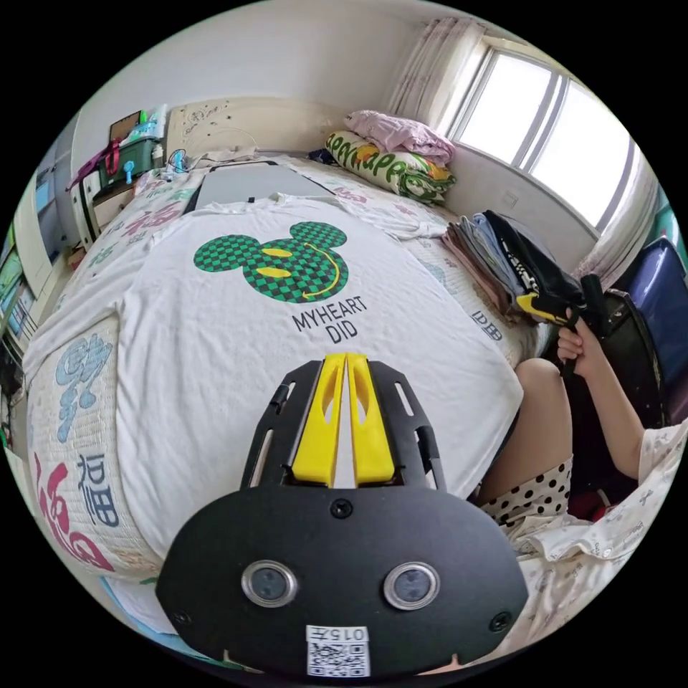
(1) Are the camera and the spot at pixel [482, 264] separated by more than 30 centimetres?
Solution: Yes
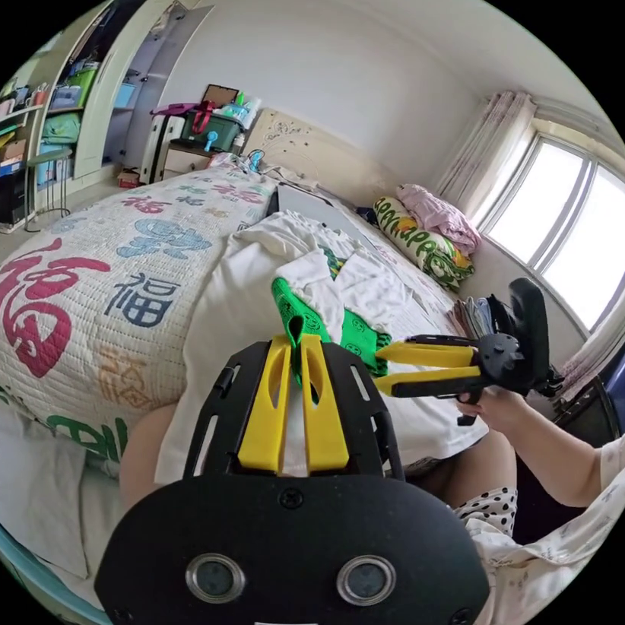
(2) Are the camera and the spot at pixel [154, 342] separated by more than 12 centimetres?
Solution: Yes
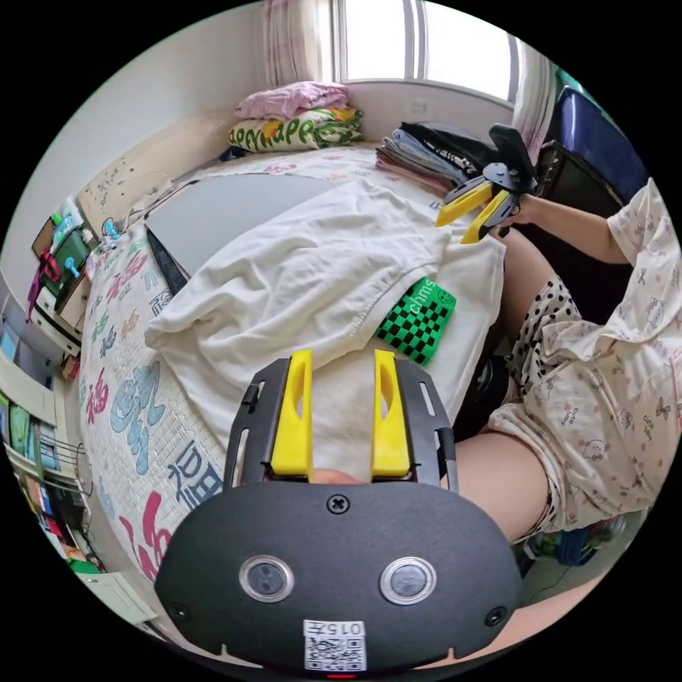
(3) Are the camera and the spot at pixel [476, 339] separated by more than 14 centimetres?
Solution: Yes
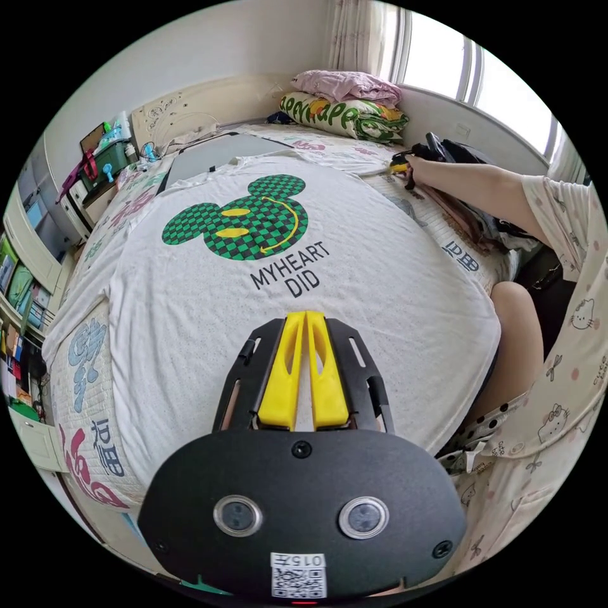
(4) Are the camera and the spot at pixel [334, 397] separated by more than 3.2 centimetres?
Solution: Yes
